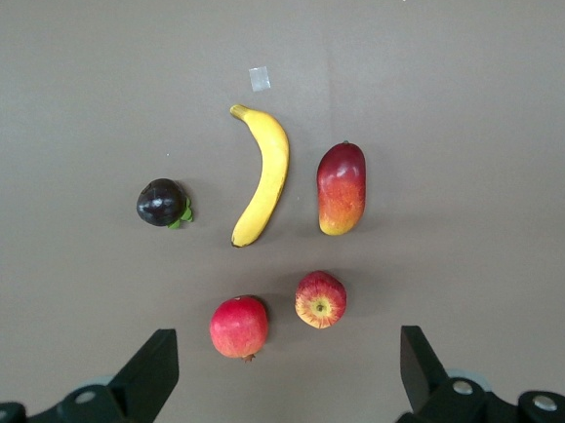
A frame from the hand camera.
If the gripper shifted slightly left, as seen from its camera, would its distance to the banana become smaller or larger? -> smaller
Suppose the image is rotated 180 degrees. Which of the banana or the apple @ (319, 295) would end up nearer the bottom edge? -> the banana
